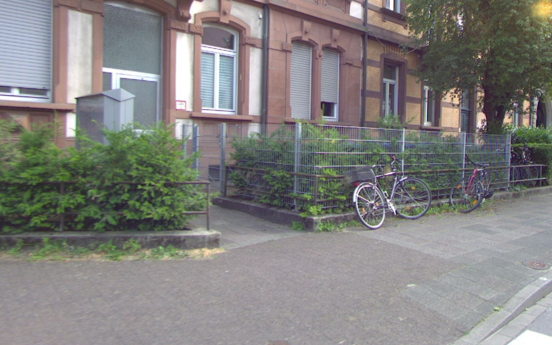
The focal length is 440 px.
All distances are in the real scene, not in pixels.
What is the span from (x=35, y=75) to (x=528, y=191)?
10960 mm

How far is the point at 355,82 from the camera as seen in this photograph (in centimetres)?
1314

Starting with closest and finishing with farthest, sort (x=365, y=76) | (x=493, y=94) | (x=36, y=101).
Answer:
(x=36, y=101) < (x=493, y=94) < (x=365, y=76)

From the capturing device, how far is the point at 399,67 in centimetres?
1512

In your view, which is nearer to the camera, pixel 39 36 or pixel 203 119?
pixel 39 36

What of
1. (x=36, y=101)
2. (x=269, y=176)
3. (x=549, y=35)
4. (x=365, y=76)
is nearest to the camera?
(x=269, y=176)

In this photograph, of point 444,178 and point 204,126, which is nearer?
point 444,178

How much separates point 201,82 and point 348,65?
4.83m

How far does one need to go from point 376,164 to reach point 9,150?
5.16 metres

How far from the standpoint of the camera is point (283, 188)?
711 centimetres

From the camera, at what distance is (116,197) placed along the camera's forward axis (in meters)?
5.37

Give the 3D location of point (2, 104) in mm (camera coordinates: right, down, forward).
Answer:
(-4508, -1093, 7625)

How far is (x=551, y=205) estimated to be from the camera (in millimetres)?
8853

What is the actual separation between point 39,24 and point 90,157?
3935 millimetres

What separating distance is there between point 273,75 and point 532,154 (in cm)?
865

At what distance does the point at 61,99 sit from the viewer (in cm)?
821

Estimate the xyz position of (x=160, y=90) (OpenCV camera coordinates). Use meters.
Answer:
(-2.48, -1.70, 9.62)

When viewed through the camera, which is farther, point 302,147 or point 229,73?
point 229,73

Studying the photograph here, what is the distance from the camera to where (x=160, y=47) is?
956 cm

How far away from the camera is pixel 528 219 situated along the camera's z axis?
24.5 ft

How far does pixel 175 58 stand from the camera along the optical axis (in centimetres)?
952

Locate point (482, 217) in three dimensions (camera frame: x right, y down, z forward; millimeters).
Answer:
(3649, 774, 7537)

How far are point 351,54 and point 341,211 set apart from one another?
294 inches
